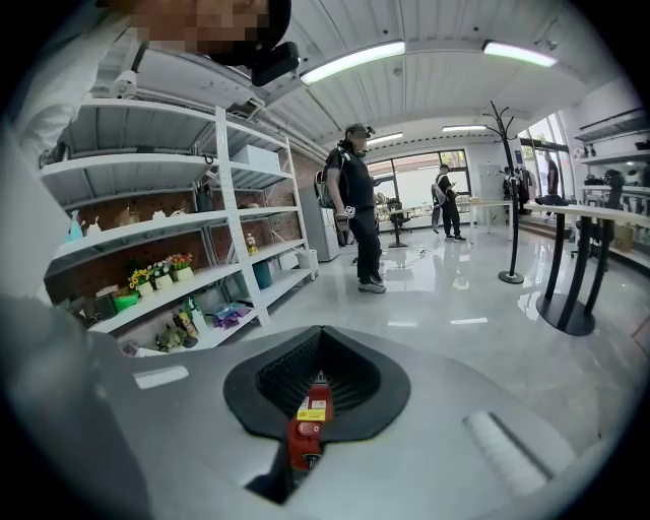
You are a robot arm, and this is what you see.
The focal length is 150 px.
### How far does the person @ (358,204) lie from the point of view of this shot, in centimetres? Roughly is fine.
Close to 114cm.

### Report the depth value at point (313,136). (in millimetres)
About 2994mm from the camera.

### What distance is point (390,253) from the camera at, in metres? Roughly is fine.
Its depth is about 2.51m.

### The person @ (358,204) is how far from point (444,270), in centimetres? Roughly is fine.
They're about 127cm apart.

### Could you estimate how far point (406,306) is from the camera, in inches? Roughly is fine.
Around 43in.

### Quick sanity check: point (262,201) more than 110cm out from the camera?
yes

